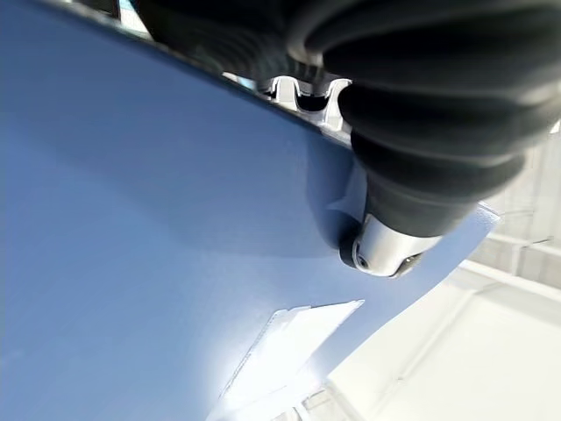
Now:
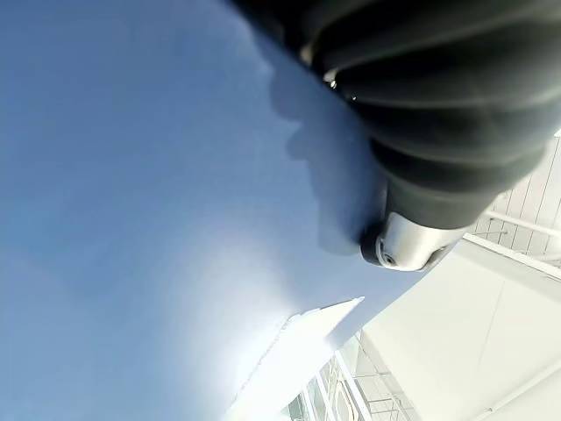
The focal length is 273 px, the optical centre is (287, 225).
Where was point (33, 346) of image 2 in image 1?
out of view
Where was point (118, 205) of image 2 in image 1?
out of view
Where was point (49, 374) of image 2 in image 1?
out of view
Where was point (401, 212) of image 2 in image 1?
on the gripper
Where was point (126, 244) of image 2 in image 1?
out of view
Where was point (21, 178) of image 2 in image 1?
out of view
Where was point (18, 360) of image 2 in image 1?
out of view
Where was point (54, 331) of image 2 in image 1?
out of view
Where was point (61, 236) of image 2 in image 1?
out of view
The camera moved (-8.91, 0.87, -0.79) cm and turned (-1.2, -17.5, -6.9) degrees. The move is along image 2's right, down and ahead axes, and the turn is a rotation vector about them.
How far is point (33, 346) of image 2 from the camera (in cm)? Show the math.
Match in image 1: out of view, so can't triangulate
Depth by eye: about 7.7 cm
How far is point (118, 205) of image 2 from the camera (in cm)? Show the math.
Match in image 1: out of view, so can't triangulate
Depth by eye: about 6.4 cm
